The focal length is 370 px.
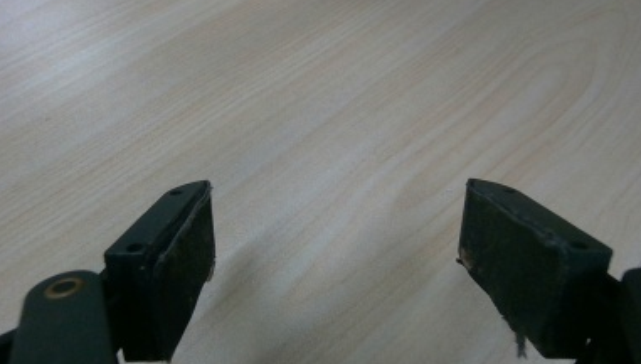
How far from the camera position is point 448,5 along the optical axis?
0.178m

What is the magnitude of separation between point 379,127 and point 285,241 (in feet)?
0.192

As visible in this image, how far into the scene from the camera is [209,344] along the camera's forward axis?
0.349 feet

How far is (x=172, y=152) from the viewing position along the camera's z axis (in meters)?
0.136

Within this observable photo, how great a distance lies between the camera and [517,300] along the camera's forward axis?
0.075m

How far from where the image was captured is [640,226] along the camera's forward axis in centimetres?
12.8

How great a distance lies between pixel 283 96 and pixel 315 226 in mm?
58

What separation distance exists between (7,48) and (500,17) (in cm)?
22.9

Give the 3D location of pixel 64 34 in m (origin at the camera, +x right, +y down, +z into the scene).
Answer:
(-0.118, -0.068, 0.163)

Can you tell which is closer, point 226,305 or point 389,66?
point 226,305

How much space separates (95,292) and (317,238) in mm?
73

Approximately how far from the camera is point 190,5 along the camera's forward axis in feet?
0.572

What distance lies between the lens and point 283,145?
0.139 metres

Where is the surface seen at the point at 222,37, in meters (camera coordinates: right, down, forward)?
(-0.045, -0.066, 0.164)

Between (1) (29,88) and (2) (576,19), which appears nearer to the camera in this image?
(1) (29,88)

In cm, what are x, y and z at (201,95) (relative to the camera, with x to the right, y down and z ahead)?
(-4.9, -3.6, 14.9)

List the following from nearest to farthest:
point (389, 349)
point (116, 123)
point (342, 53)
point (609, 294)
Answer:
point (609, 294) → point (389, 349) → point (116, 123) → point (342, 53)

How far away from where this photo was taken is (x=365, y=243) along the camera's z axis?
0.401 feet

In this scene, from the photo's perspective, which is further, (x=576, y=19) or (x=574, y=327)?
(x=576, y=19)

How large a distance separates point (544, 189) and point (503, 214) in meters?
0.073

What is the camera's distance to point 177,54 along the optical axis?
0.159 m

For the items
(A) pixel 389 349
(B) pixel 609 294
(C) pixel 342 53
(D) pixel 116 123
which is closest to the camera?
(B) pixel 609 294

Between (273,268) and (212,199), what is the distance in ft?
0.108
